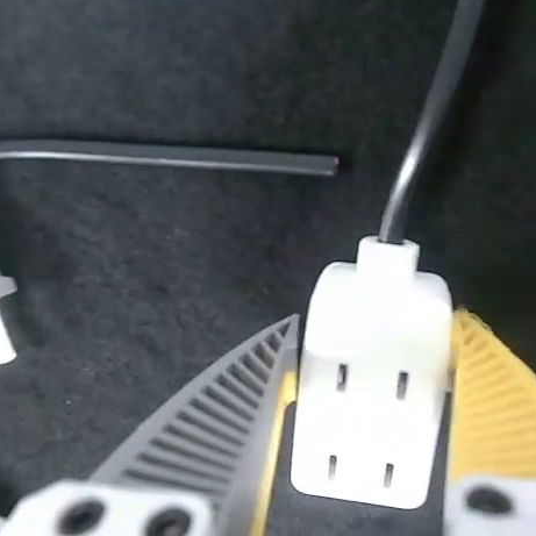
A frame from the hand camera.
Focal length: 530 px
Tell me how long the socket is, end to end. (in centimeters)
roughly 5.5 centimetres

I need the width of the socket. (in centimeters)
roughly 3.0 centimetres

